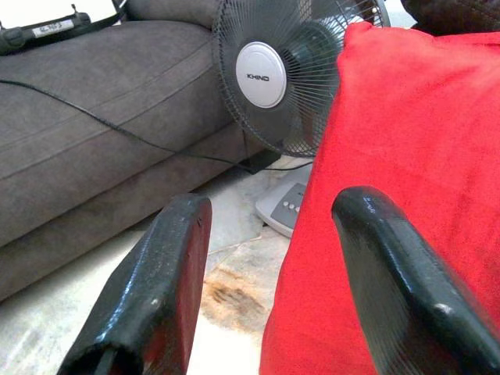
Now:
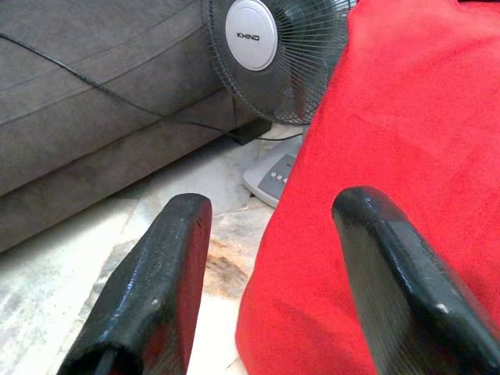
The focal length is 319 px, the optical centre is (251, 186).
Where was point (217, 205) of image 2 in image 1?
[231, 236]
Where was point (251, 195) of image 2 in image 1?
[264, 225]
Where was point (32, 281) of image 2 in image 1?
[50, 317]
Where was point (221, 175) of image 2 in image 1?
[233, 205]
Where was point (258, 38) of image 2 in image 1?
[267, 79]
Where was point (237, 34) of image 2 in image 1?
[248, 76]
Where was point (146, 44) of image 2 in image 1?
[161, 86]
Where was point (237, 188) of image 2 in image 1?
[249, 218]
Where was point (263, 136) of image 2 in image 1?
[274, 165]
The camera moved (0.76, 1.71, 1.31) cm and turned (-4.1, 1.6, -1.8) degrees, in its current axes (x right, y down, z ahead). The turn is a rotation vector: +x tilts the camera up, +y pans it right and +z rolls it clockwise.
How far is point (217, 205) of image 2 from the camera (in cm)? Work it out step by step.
Same point in image 1: (231, 236)
Lens distortion: small
Without the rotation = (231, 236) rotated by (4.1, -1.6, 1.8) degrees = (221, 212)
Disparity in y = 212 - 205 = 7 px, too small to triangulate
Depth by eye ~ 75.8 cm
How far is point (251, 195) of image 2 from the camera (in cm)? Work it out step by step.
Same point in image 1: (264, 225)
Lens distortion: small
Without the rotation = (264, 225) rotated by (4.1, -1.6, 1.8) degrees = (254, 202)
Disparity in y = 202 - 195 = 7 px, too small to triangulate
Depth by eye ~ 77.2 cm
